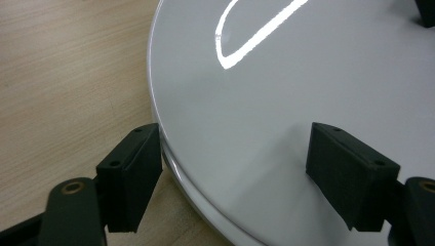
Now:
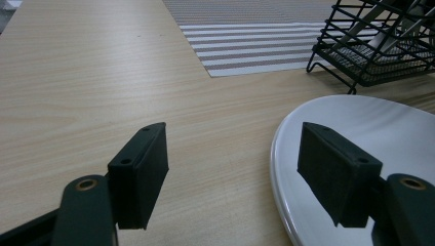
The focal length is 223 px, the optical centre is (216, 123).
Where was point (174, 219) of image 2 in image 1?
[39, 195]
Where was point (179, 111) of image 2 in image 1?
[35, 53]
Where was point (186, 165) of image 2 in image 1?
[51, 124]
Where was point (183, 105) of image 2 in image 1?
[41, 44]
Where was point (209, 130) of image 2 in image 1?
[82, 71]
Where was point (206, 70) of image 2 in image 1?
out of view
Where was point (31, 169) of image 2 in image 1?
out of view
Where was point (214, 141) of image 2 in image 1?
[90, 85]
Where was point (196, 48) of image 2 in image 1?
out of view
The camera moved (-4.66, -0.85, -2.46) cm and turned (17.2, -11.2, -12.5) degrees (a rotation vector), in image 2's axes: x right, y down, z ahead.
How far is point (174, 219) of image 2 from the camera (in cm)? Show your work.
Same point in image 1: (39, 195)
Lens distortion: small
Without the rotation = (39, 195) rotated by (-17.2, 11.2, 12.5) degrees = (68, 225)
Parallax in x = 68 - 174 = -106 px
Pixels from centre = 68 - 216 = -148 px
Depth = (focal length * move right - pixels from centre * move ahead) / parallax = (223 * (-4.66) - (-148) * (-2.46)) / (-106) = (-1039.18 - 364.08) / (-106) = -1403.26 / (-106) = 13.2 cm
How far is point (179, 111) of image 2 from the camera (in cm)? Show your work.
Same point in image 1: (35, 53)
Lens distortion: small
Without the rotation = (35, 53) rotated by (-17.2, 11.2, 12.5) degrees = (115, 99)
Parallax in x = 115 - 179 = -64 px
Pixels from centre = 115 - 216 = -101 px
Depth = (focal length * move right - pixels from centre * move ahead) / parallax = (223 * (-4.66) - (-101) * (-2.46)) / (-64) = (-1039.18 - 248.46) / (-64) = -1287.64 / (-64) = 20.1 cm
